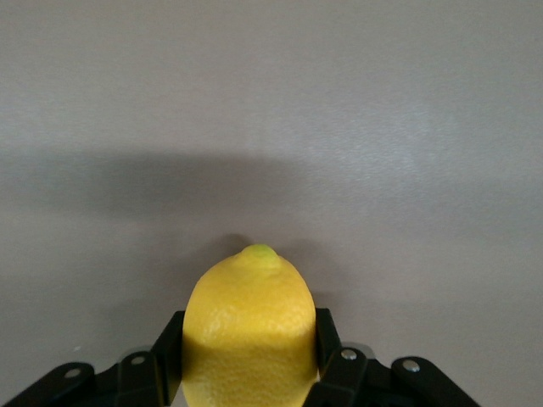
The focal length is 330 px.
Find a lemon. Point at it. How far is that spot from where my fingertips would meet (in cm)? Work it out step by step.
Where the fingertips would meet: pixel (252, 324), depth ≈ 16.4 cm
Lemon: pixel (249, 355), depth ≈ 12.4 cm
Ahead = object depth − fingertip depth = 12.4 − 16.4 = -4.0 cm
Right of the fingertips ≈ 0.2 cm
Down from the fingertips ≈ -0.2 cm
Straight-line distance = √(ahead² + right² + down²) = √((-4.0)² + 0.2² + (-0.2)²) = 4.0 cm
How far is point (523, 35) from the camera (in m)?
0.160
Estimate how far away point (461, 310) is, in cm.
17.5
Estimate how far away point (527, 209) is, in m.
0.169
